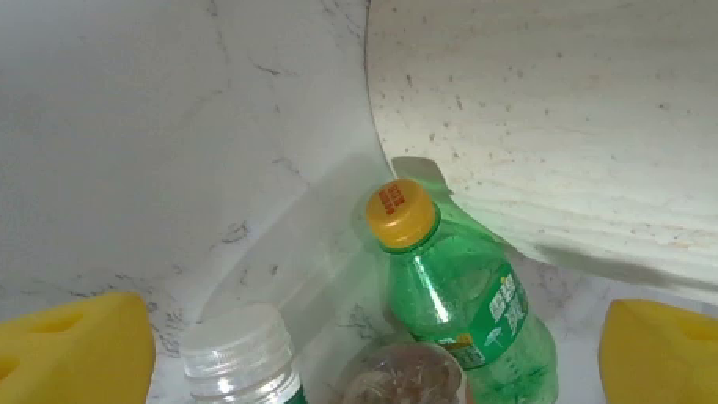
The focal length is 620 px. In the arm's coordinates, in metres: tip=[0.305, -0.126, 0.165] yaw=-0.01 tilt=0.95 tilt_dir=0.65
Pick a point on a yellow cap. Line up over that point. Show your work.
Yellow cap: pixel (401, 213)
Where the gripper would land: (28, 224)
Gap right in the image ≈ 0.137 m
Gap up in the image ≈ -0.004 m
Image right, in the arm's axes = (cos(yaw), sin(yaw)) = (cos(-0.01), sin(-0.01)) = (1.000, -0.010)
Image up, in the arm's axes = (-sin(yaw), cos(yaw)) = (0.010, 1.000)
Move = gap right * image right + gap up * image up = 0.137 * (1.000, -0.010) + (-0.004) * (0.010, 1.000) = (0.137, -0.005) m
Target = tip + move = (0.305, -0.126) + (0.137, -0.005) = (0.442, -0.131) m
Length of the move = sqrt(0.137^2 + (-0.005)^2) = 0.137 m
Already lined up (within 0.02 m)? 0.137 >= 0.02, so no
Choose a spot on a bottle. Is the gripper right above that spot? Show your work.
Bottle: pixel (454, 291)
Where the gripper would land: (28, 224)
Gap right in the image ≈ 0.167 m
Gap up in the image ≈ -0.042 m
Image right, in the arm's axes = (cos(yaw), sin(yaw)) = (cos(-0.01), sin(-0.01)) = (1.000, -0.010)
Image up, in the arm's axes = (-sin(yaw), cos(yaw)) = (0.010, 1.000)
Move = gap right * image right + gap up * image up = 0.167 * (1.000, -0.010) + (-0.042) * (0.010, 1.000) = (0.167, -0.044) m
Target = tip + move = (0.305, -0.126) + (0.167, -0.044) = (0.472, -0.170) m
Length of the move = sqrt(0.167^2 + (-0.044)^2) = 0.173 m
Lined up (within 0.02 m)? 0.173 >= 0.02, so no
